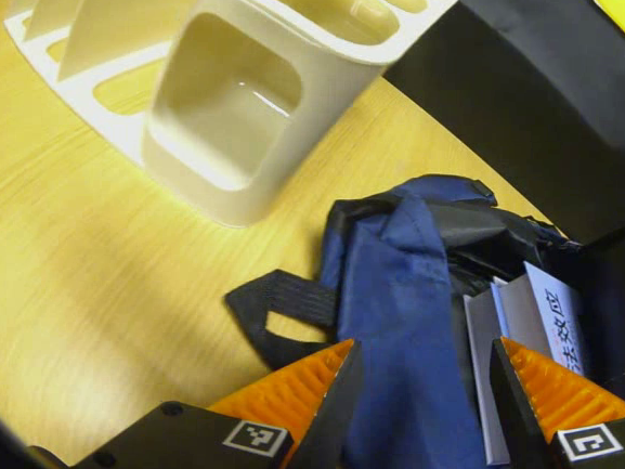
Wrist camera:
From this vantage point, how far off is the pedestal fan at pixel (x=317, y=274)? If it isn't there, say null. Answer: null
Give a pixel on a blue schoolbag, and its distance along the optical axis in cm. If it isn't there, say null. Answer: (x=407, y=398), 15.9 cm
